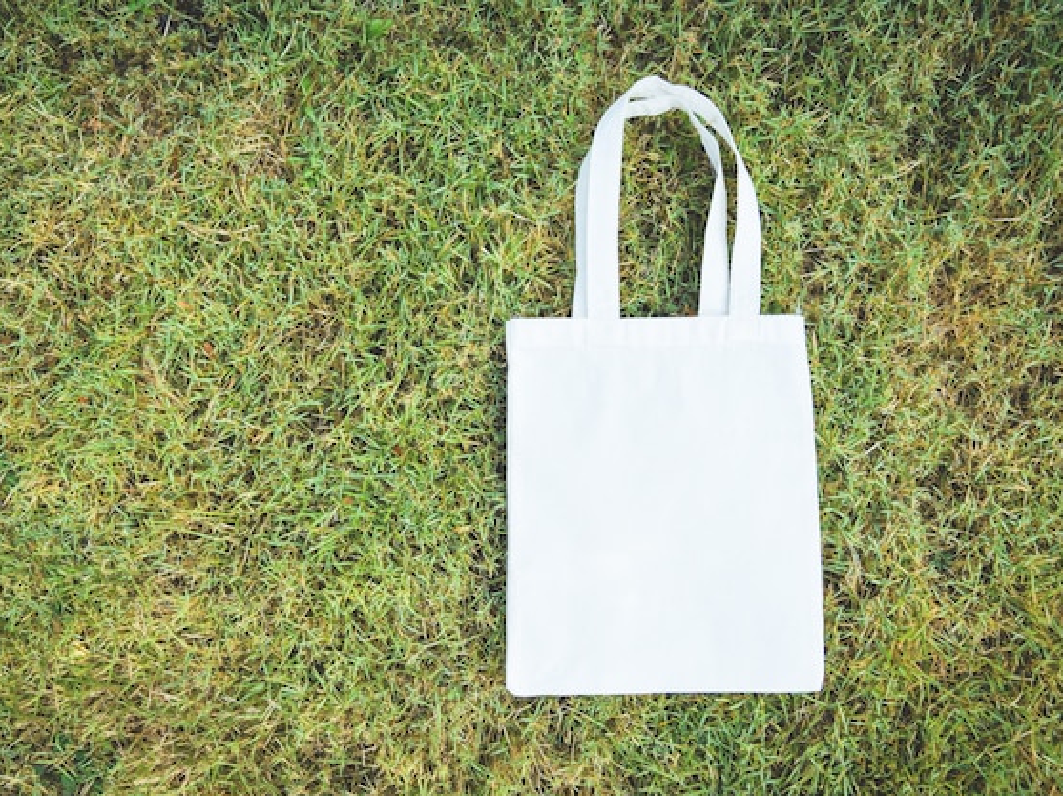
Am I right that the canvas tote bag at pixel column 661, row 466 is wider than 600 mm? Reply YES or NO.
NO.

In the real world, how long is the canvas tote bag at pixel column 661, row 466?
Roughly 620 mm.

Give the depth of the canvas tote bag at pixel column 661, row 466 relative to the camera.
Roughly 1085 mm.

